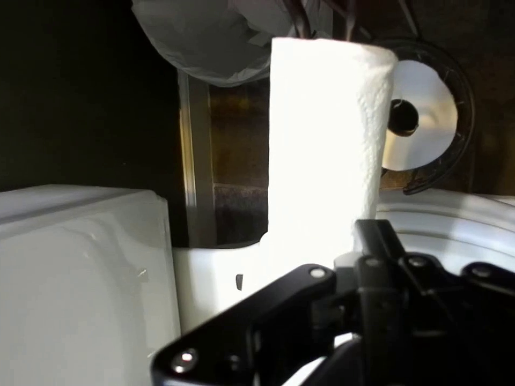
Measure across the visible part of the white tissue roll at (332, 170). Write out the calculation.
Physical size ≈ 5.1 cm
Edges: (268, 163), (379, 176)
Apparent size = √((379 − 268)² + (176 − 163)²) = 112 px
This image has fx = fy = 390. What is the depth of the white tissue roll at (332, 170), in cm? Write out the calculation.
Distance from the camera = focal length × physical size / apparent size = 390 × 5.1 / 112 = 17.8 cm
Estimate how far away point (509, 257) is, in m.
0.367
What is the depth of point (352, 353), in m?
0.089
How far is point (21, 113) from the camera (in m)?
0.507
